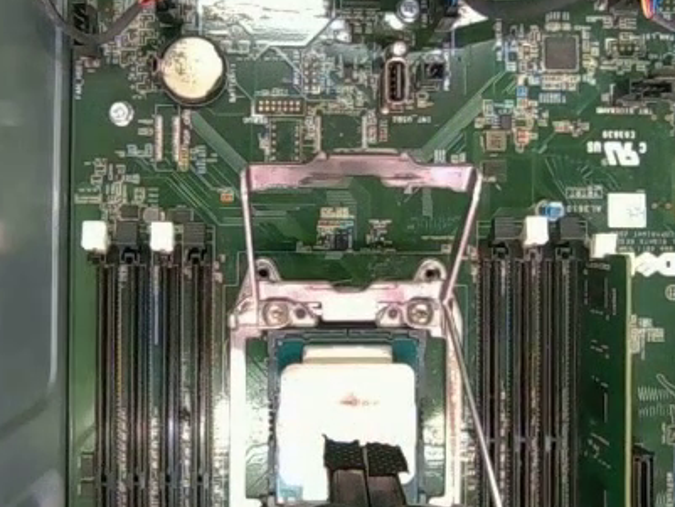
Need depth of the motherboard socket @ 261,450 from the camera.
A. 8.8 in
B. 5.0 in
A
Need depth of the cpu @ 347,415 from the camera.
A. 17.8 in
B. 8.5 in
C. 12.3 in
B
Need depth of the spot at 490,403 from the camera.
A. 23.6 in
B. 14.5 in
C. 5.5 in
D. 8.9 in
D
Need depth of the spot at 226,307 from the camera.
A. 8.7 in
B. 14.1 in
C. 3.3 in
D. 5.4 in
A
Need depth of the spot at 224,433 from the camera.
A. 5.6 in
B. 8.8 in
B
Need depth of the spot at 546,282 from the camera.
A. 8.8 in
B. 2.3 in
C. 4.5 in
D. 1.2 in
A
